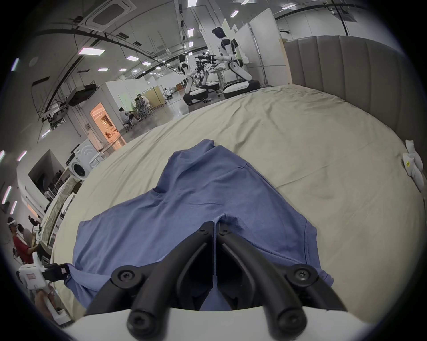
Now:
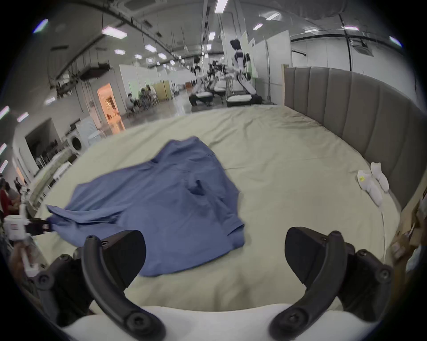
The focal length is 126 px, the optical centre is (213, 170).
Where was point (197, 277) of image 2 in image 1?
out of view
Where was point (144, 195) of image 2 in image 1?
[157, 256]
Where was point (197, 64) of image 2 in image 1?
[183, 63]
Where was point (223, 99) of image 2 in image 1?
[218, 92]
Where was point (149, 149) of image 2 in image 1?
[149, 169]
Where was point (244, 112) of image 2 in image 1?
[255, 98]
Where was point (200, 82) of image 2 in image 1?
[191, 81]
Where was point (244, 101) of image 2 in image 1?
[243, 89]
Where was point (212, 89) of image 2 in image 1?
[204, 85]
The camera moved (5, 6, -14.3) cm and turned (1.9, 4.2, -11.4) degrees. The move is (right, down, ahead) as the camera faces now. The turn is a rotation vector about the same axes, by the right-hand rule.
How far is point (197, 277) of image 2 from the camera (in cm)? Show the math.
Same point in image 1: out of view, so can't triangulate
Depth by eye ≈ 15.0 cm
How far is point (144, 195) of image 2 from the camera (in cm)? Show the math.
Same point in image 1: (157, 256)
Lens distortion: too large to triangulate
Depth by eye ≈ 29.6 cm
